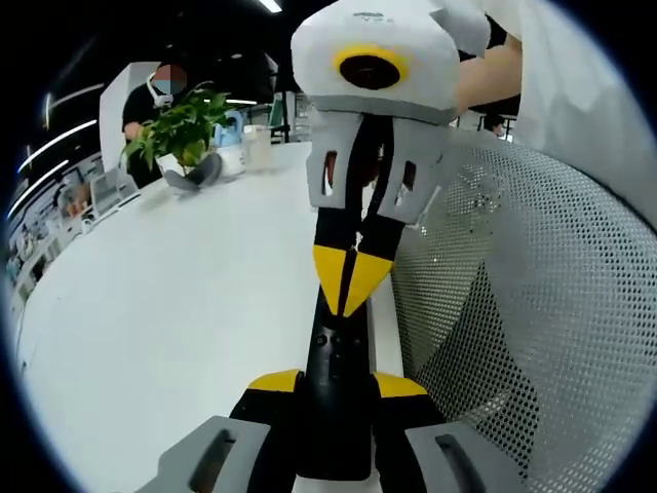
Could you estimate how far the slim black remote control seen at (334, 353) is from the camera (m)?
0.119 m
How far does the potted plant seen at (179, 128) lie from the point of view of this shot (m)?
0.369 m
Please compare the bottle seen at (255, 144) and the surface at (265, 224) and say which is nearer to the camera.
the surface at (265, 224)
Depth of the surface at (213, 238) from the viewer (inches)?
10.3 in
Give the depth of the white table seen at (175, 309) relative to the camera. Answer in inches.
6.3 in
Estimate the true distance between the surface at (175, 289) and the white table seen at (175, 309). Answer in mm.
34 mm
